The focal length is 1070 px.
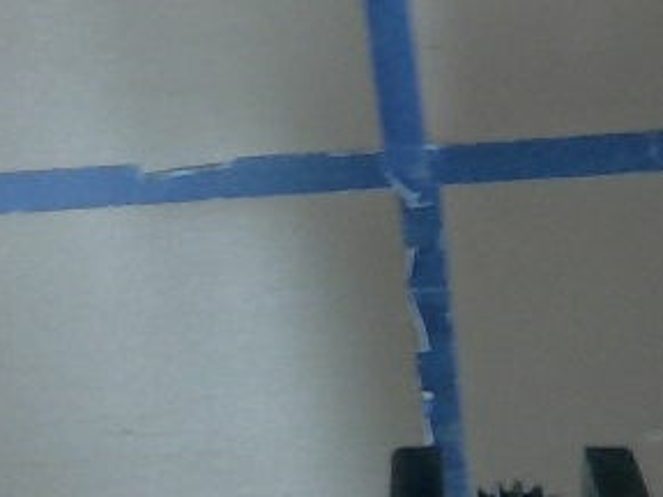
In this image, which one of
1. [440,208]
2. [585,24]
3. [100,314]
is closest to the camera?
[585,24]

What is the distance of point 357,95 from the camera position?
24.7 centimetres

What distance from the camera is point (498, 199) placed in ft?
0.827

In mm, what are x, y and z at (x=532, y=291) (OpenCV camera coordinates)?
(49, 10, 260)

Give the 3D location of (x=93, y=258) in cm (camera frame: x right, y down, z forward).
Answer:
(-5.8, 0.2, 27.1)

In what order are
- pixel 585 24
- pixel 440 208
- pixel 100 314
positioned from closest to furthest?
pixel 585 24
pixel 440 208
pixel 100 314

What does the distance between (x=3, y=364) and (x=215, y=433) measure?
56 millimetres

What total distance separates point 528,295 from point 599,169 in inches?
1.44

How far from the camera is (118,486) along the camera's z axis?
0.961ft

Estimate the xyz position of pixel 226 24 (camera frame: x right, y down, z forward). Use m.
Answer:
(-0.024, -0.052, 0.245)

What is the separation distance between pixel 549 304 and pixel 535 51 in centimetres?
6.3

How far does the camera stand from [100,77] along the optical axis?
0.254 meters

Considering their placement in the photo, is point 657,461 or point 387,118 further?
point 657,461

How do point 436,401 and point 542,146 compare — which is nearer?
point 542,146

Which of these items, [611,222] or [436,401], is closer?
[611,222]

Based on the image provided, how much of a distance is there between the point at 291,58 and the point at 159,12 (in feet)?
0.104

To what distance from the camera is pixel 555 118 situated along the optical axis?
243 millimetres

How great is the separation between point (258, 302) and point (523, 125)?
0.079 metres

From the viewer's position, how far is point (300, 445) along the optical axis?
0.283 m

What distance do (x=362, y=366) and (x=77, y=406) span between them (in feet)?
0.244

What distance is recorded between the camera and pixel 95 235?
0.269 m

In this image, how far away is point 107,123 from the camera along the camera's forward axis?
0.845 ft

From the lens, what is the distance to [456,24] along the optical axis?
238 mm
